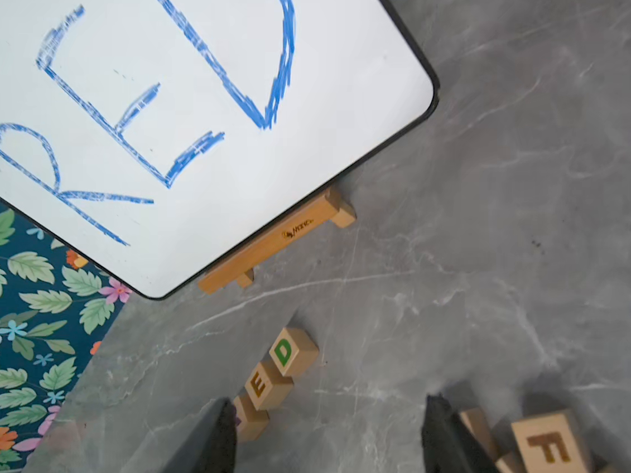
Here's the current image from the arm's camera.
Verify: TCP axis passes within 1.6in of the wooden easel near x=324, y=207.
No.
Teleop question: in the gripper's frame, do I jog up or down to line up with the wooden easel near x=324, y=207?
The gripper should go down.
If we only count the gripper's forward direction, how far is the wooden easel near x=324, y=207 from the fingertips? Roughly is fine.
That'd be 0.23m.
